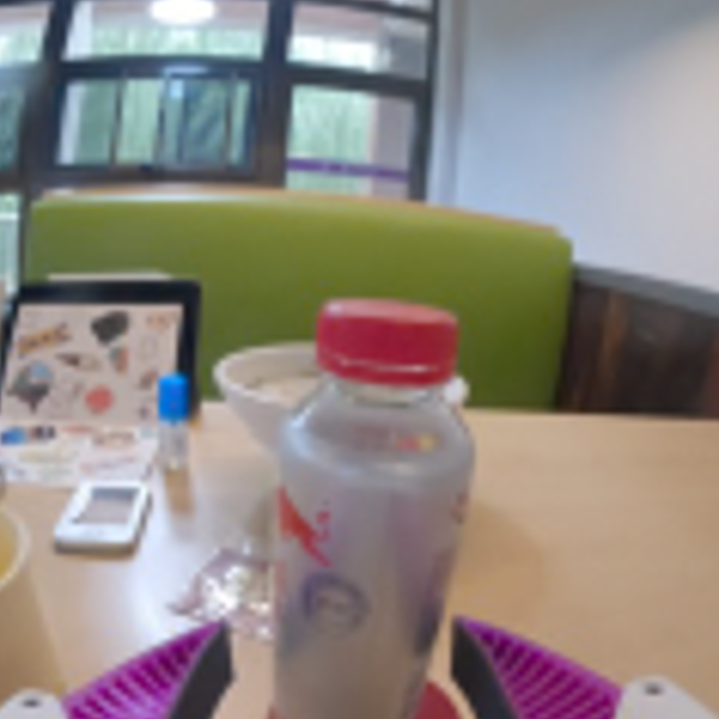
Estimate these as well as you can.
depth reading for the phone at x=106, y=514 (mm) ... 339
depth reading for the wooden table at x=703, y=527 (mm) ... 399
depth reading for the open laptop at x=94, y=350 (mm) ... 554
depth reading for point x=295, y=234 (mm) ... 1118
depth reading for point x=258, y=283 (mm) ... 1121
